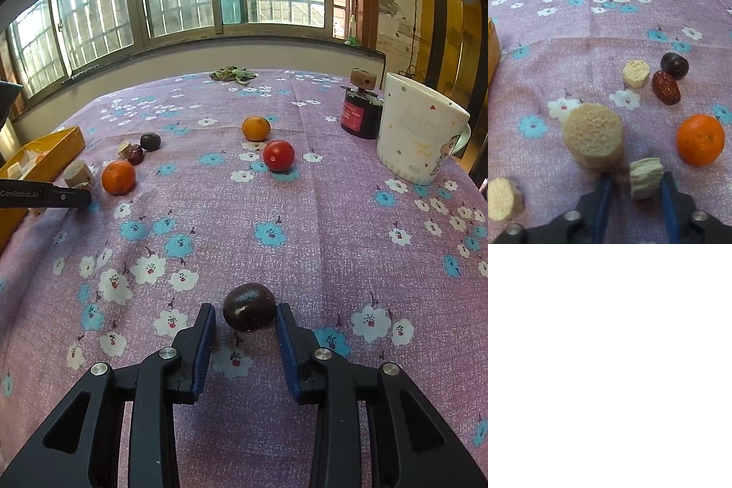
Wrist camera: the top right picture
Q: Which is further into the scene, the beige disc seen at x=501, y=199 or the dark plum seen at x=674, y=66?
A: The dark plum.
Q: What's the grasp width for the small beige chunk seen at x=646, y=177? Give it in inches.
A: 0.8 inches.
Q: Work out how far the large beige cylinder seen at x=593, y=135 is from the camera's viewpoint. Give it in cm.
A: 11.2 centimeters.
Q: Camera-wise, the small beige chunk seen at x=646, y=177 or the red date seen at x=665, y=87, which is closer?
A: The small beige chunk.
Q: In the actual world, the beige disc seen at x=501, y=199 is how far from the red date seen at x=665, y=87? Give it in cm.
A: 14.2 centimeters.
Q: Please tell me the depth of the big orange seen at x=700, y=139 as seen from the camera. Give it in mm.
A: 123 millimeters.
